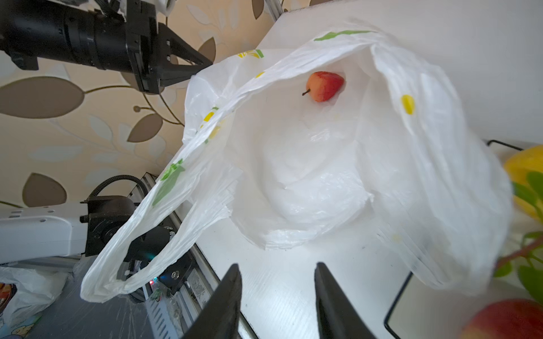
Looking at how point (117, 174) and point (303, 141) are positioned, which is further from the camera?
point (117, 174)

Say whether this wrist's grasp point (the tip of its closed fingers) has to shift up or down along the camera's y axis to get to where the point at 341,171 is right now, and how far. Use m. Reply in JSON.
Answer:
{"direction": "up", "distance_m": 0.041}

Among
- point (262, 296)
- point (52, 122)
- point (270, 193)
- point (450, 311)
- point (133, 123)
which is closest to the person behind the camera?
point (450, 311)

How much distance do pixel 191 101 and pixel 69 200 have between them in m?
0.526

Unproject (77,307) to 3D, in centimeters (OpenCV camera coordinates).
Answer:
(-45.7, 30.7, 43.6)

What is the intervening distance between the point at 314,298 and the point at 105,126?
1.978ft

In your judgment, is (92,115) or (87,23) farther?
(92,115)

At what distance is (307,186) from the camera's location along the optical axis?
0.309m

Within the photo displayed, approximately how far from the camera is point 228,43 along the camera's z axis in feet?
2.144

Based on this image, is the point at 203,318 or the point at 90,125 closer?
the point at 203,318

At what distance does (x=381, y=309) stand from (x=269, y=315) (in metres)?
0.136

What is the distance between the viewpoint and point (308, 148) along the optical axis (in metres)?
0.341

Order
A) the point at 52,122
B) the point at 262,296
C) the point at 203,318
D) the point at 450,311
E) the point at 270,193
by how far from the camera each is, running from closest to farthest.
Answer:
the point at 203,318, the point at 450,311, the point at 262,296, the point at 270,193, the point at 52,122

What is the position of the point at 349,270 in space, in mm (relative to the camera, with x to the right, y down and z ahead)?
(87, 118, 228)

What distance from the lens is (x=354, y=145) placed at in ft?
0.981

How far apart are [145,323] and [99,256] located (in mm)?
253

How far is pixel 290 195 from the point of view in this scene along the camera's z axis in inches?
12.40

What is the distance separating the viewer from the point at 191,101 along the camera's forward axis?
0.240m

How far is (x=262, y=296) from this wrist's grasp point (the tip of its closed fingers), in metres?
0.208

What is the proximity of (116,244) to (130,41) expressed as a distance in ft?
0.669

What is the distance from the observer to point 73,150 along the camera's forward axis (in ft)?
1.522

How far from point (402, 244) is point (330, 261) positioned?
8.3 cm

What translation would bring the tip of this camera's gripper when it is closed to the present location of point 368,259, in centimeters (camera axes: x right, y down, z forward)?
(10.9, 5.4, 13.0)

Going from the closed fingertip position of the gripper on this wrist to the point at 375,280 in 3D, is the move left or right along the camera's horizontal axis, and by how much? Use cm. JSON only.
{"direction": "right", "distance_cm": 11.1}

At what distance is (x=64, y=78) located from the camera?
41.5 centimetres

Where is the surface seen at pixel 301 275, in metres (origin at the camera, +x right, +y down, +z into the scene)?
(0.034, 0.137, 0.251)

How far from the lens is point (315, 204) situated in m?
0.288
